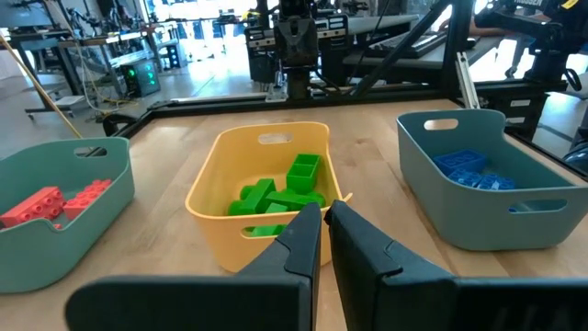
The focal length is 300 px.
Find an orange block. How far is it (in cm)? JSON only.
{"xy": [41, 206], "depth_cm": 34.9}
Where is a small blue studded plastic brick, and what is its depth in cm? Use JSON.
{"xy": [492, 182], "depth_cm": 34.9}
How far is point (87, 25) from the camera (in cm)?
410.1
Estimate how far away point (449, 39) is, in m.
0.67
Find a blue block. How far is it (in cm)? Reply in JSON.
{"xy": [466, 160], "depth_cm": 39.2}
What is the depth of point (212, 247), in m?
0.26
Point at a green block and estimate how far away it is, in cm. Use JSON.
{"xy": [300, 176], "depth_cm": 35.4}
